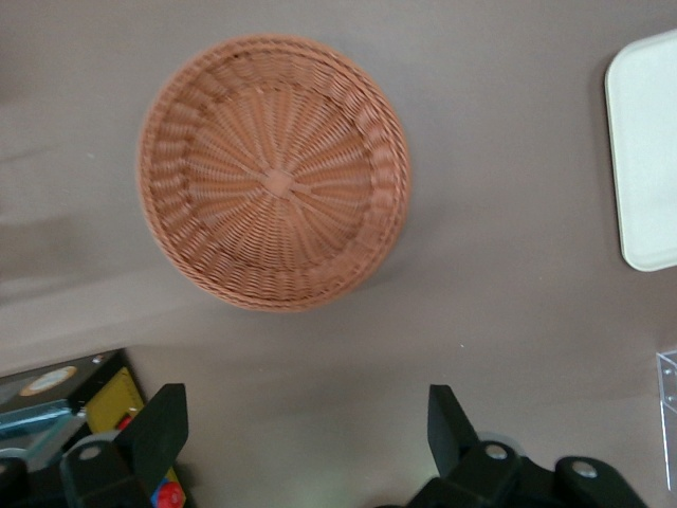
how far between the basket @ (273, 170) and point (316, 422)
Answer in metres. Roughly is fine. Close to 0.36 m.
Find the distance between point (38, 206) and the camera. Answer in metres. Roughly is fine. That's 0.51 m.
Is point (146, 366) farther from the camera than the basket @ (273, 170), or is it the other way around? Point (146, 366) is further away.
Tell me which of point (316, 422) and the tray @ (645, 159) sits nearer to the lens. The tray @ (645, 159) sits closer.
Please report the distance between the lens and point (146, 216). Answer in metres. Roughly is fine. Roughly 0.45 m from the viewpoint.
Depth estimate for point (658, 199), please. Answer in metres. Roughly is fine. Around 0.49 m.
